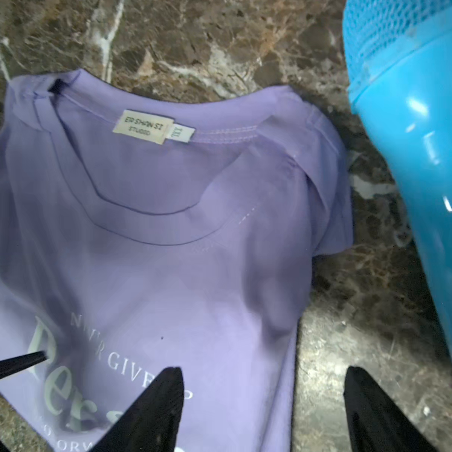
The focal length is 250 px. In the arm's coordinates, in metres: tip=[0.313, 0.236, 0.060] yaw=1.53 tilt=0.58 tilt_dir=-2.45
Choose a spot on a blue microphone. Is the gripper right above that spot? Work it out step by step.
Blue microphone: at (432, 64)
Spot straight below the gripper: (288, 338)
Error right in the image ≈ 0.051 m
Error up in the image ≈ 0.096 m
Image right, in the arm's axes = (cos(yaw), sin(yaw)) = (cos(1.53), sin(1.53)) = (0.041, 0.999)
Image up, in the arm's axes = (-sin(yaw), cos(yaw)) = (-0.999, 0.041)
Move = error right × image right + error up × image up = 0.051 × (0.041, 0.999) + 0.096 × (-0.999, 0.041) = (-0.094, 0.055) m
New position = tip + move = (0.313, 0.236) + (-0.094, 0.055) = (0.219, 0.291) m
Length of the move = √((-0.094)² + 0.055²) = 0.109 m
Lined up (within 0.02 m)? 0.109 ≥ 0.02, so no
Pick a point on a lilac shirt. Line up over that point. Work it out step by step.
Lilac shirt: at (148, 247)
Spot straight below the gripper: (288, 338)
Error right in the image ≈ -0.089 m
Error up in the image ≈ 0.038 m
Image right, in the arm's axes = (cos(yaw), sin(yaw)) = (cos(1.53), sin(1.53)) = (0.041, 0.999)
Image up, in the arm's axes = (-sin(yaw), cos(yaw)) = (-0.999, 0.041)
Move = error right × image right + error up × image up = -0.089 × (0.041, 0.999) + 0.038 × (-0.999, 0.041) = (-0.042, -0.087) m
New position = tip + move = (0.313, 0.236) + (-0.042, -0.087) = (0.271, 0.149) m
Length of the move = √((-0.042)² + (-0.087)²) = 0.097 m
Lined up before moving (within 0.02 m)? 0.097 ≥ 0.02, so no
